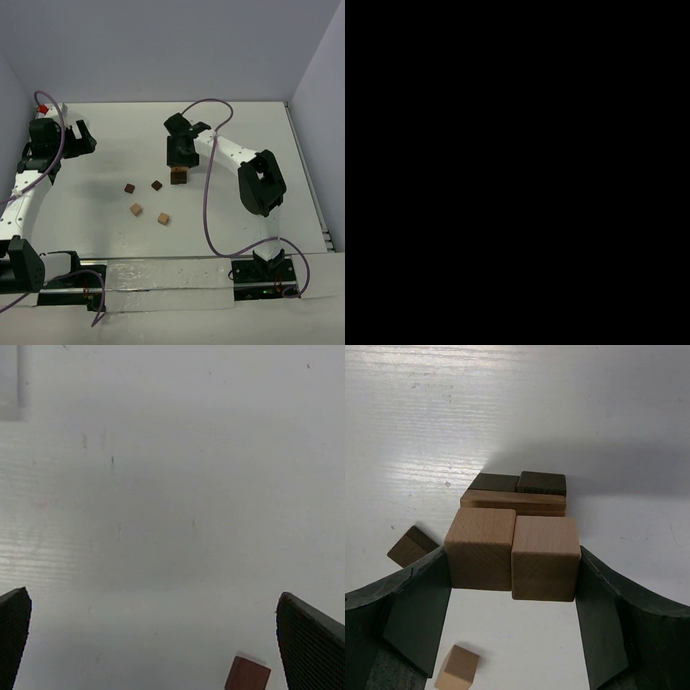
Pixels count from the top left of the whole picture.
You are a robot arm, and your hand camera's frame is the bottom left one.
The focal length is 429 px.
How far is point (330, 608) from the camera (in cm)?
39.4
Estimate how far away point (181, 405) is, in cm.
37.9
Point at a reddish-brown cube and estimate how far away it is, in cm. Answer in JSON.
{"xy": [246, 678], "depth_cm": 34.9}
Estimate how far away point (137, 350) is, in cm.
37.3
